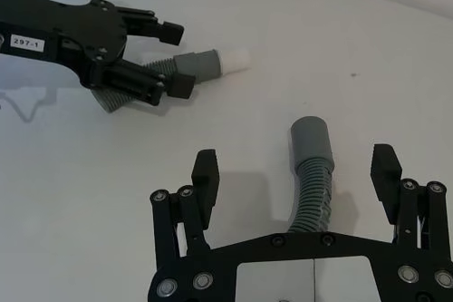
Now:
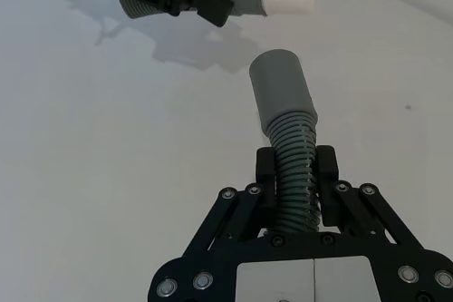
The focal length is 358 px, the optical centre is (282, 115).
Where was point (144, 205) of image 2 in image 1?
[131, 226]
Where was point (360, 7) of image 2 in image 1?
out of view
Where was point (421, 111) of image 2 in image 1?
[364, 77]
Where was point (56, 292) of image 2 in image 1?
out of view
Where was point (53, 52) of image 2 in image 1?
out of view
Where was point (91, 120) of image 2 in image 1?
[42, 157]
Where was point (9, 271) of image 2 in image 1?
out of view
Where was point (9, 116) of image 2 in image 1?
out of view
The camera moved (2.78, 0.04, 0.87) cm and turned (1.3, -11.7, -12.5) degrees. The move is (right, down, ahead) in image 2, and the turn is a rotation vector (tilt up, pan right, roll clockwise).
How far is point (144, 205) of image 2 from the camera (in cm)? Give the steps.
Match in image 1: (131, 226)
Lens distortion: small
Without the rotation = (131, 226) rotated by (-1.3, 11.7, 12.5) degrees = (191, 202)
Parallax in x = 191 - 144 = 47 px
Pixels from centre = 191 - 282 = -91 px
Depth = (focal length · move right - pixels from centre · move ahead) / parallax = (358 · 2.78 - (-91) · 0.87) / 47 = (995.24 - (-79.17)) / 47 = 1074.41 / 47 = 22.9 cm
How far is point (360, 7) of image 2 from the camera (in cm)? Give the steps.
Match in image 1: out of view, so can't triangulate
Estimated depth ≈ 38.8 cm
